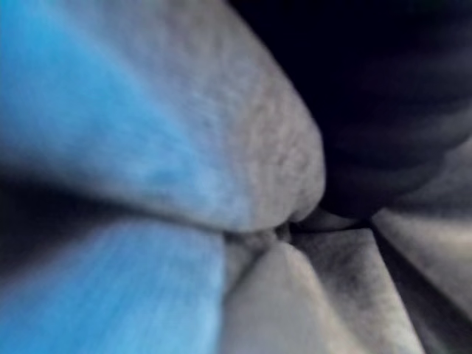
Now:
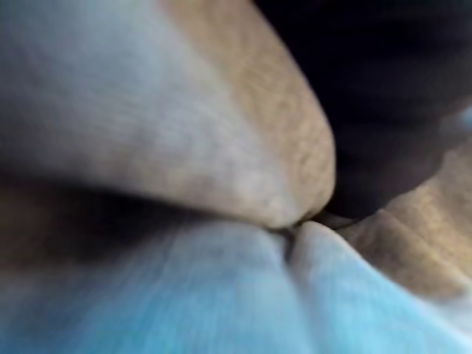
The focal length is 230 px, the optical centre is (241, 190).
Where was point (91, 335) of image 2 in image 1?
out of view
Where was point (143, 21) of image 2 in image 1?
out of view
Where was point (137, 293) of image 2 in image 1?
out of view
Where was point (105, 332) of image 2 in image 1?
out of view
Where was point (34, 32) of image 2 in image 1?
out of view
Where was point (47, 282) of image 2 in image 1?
out of view
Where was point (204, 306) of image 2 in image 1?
out of view
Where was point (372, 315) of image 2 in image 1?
out of view
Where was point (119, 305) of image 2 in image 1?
out of view
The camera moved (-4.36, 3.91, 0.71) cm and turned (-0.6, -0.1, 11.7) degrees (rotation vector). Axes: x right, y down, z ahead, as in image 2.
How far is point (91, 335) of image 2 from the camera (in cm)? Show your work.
Same point in image 1: out of view, so can't triangulate
Depth by eye ~ 3.4 cm
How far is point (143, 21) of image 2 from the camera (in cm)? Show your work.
Same point in image 1: out of view, so can't triangulate
Depth by eye ~ 3.8 cm
